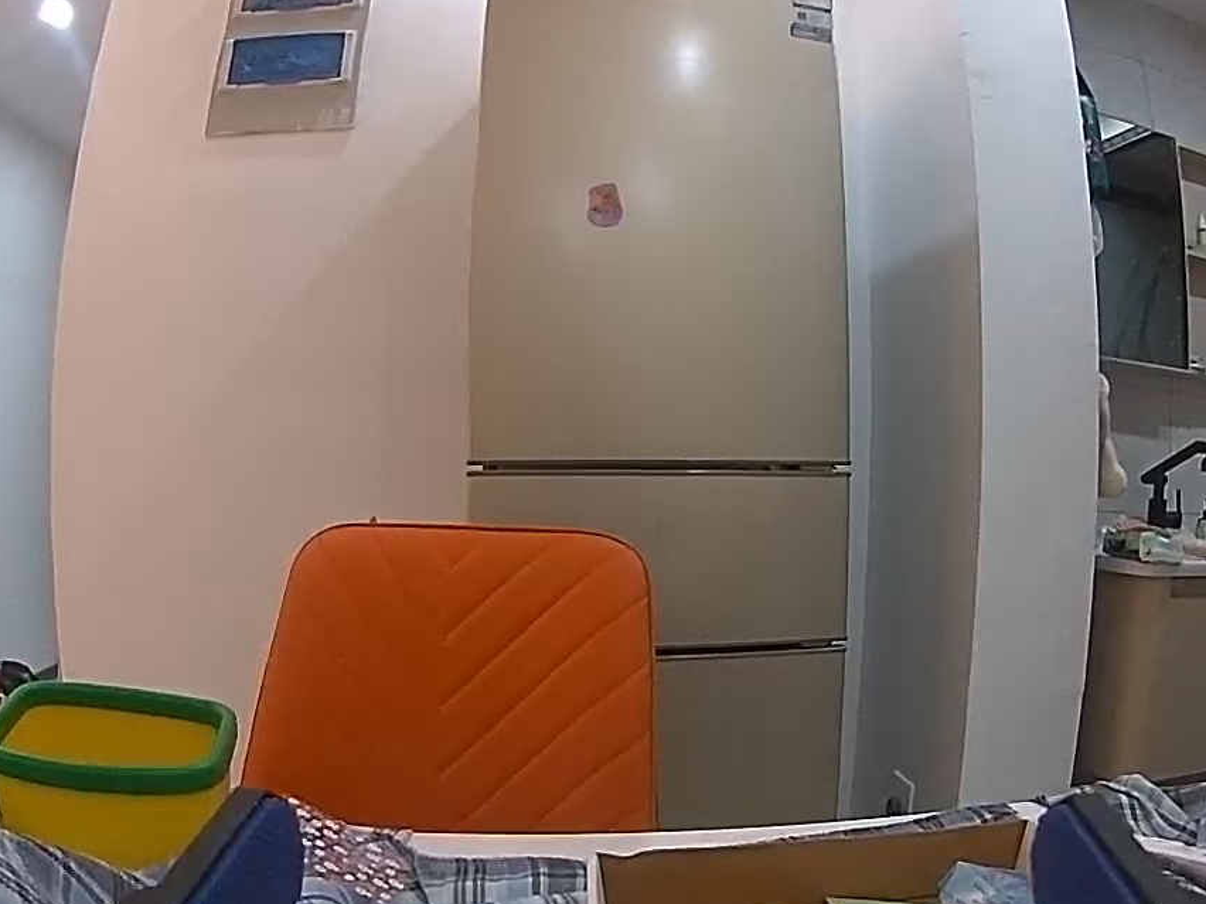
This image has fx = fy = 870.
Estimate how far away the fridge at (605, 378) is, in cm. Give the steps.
Actual size: about 50.9 cm
Edge pixels: (469, 378), (846, 380)
Size in pixels = sqrt((846 - 469)^2 + (380 - 378)^2) = 377 px
Distance = focal length * actual size / size in pixels = 870 * 50.9 / 377 = 117.5 cm
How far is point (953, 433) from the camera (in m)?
1.390
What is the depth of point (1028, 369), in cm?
130.0
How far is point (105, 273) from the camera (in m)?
1.444
